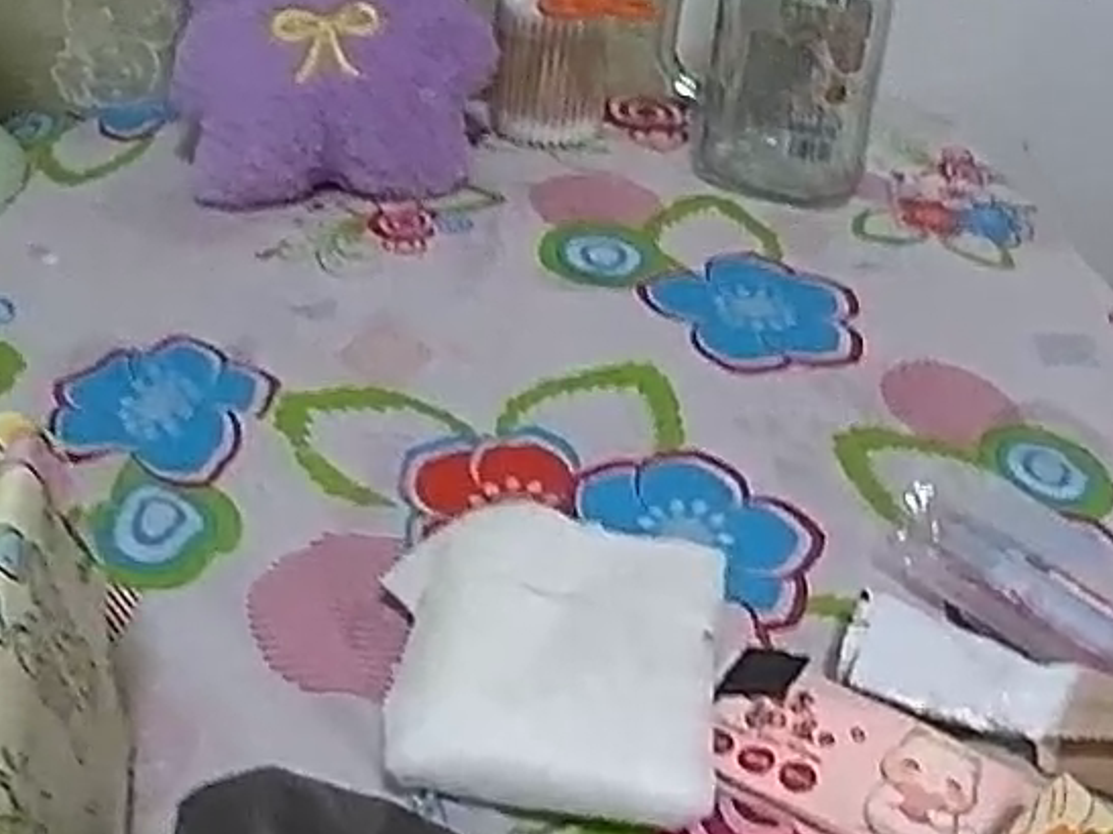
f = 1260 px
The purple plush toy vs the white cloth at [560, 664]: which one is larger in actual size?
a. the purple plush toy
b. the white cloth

a. the purple plush toy

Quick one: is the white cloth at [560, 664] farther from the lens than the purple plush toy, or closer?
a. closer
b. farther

a. closer

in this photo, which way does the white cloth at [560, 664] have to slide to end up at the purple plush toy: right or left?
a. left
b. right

a. left

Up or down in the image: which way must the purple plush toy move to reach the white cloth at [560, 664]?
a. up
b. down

b. down

